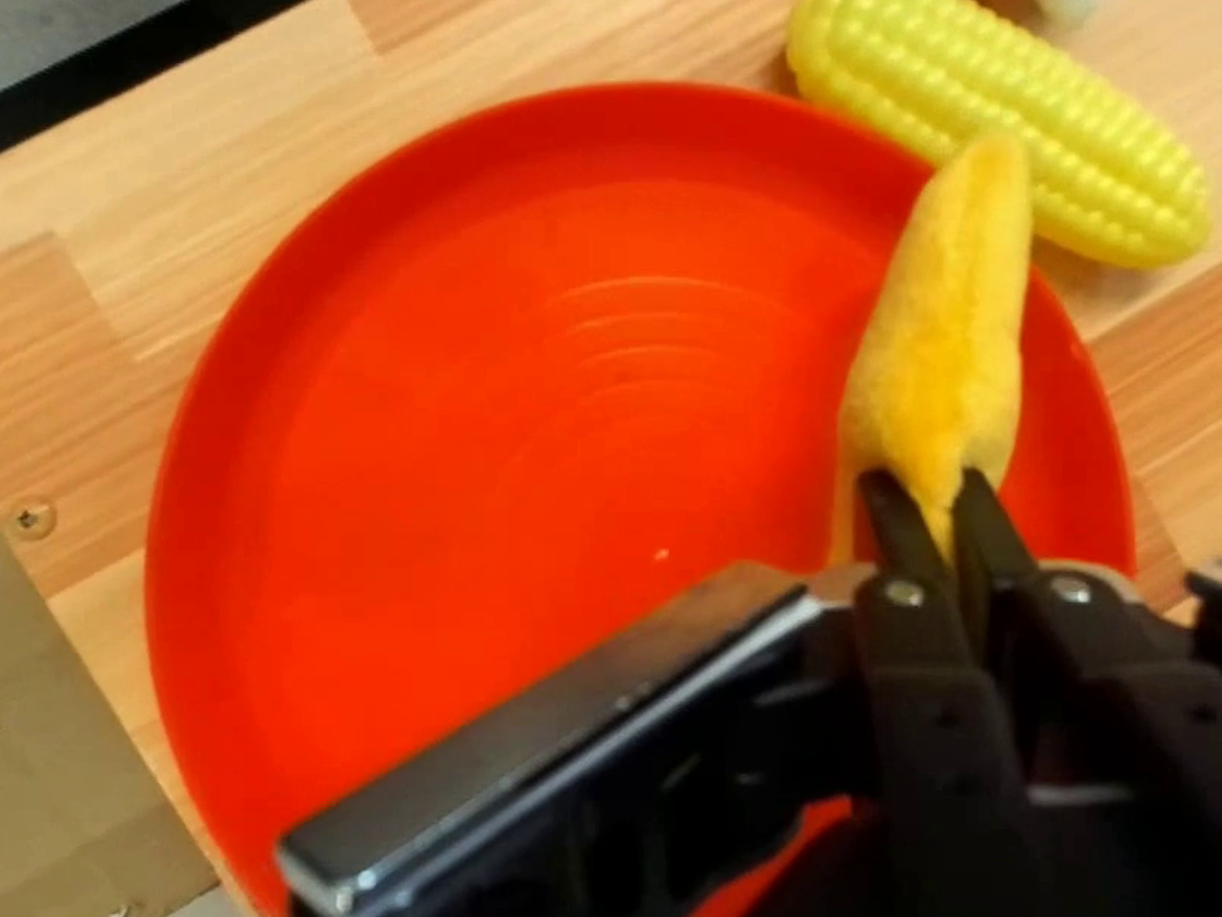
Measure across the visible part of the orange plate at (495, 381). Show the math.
Real span ≈ 16.3 cm
Edges: (151, 657), (912, 158)
Apparent span = √((912 - 151)² + (657 - 158)²) = 910 px
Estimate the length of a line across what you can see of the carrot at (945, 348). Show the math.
Real span ≈ 2.5 cm
Edges: (861, 342), (1020, 354)
Apparent span = √((1020 - 861)² + (354 - 342)²) = 159 px
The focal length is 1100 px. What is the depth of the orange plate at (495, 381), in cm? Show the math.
Distance from the camera = focal length × real span / apparent span = 1100 × 16.3 / 910 = 19.7 cm
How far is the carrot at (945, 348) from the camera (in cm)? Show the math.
Distance from the camera = focal length × real span / apparent span = 1100 × 2.5 / 159 = 17.3 cm
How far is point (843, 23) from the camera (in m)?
0.199
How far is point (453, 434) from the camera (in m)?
0.212
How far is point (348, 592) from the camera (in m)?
0.210
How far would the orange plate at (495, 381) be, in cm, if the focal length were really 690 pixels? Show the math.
Distance from the camera = focal length × real span / apparent span = 690 × 16.3 / 910 = 12.4 cm
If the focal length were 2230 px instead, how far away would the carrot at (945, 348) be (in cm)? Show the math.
Distance from the camera = focal length × real span / apparent span = 2230 × 2.5 / 159 = 35.1 cm
